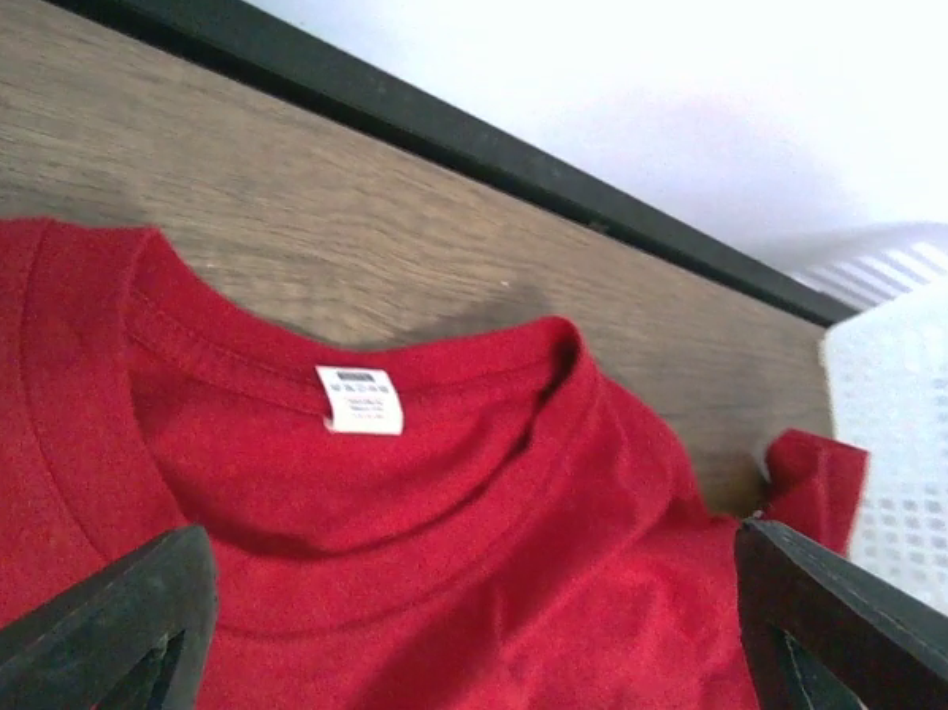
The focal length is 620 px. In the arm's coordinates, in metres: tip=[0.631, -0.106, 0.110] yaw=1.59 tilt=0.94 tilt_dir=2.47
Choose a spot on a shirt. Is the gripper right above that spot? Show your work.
Shirt: at (517, 552)
Going straight down, the gripper lands at: (244, 530)
Error right in the picture ≈ 0.100 m
Error up in the picture ≈ -0.012 m
Picture right, in the arm's axes = (cos(yaw), sin(yaw)) = (cos(1.59), sin(1.59)) = (-0.019, 1.000)
Picture up, in the arm's axes = (-sin(yaw), cos(yaw)) = (-1.000, -0.019)
Move = error right · picture right + error up · picture up = 0.100 · (-0.019, 1.000) + (-0.012) · (-1.000, -0.019) = (0.010, 0.100) m
Target = tip + move = (0.631, -0.106) + (0.010, 0.100) = (0.641, -0.006) m
Distance to move = √(0.010² + 0.100²) = 0.100 m
Lined up (within 0.02 m)? 0.100 ≥ 0.02, so no
